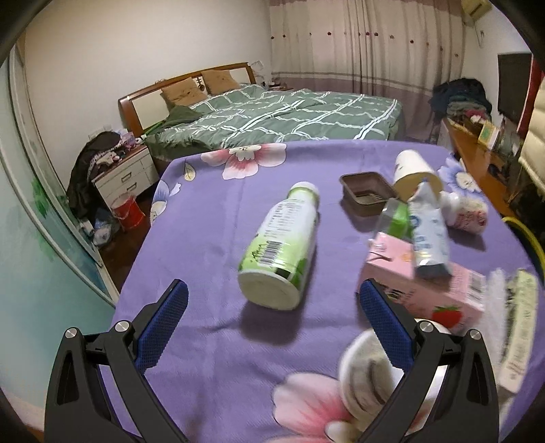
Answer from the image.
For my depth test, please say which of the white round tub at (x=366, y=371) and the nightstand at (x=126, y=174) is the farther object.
The nightstand
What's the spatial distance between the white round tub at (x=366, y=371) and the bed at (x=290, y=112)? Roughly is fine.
1.47 m
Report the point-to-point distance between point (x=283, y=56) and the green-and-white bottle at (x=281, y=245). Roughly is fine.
3.67 m
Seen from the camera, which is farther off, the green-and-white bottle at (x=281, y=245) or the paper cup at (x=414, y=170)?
The paper cup
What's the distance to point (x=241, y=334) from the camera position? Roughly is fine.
0.17 m
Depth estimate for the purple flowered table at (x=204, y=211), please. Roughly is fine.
0.30 m
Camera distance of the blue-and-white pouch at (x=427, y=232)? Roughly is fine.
0.14 m
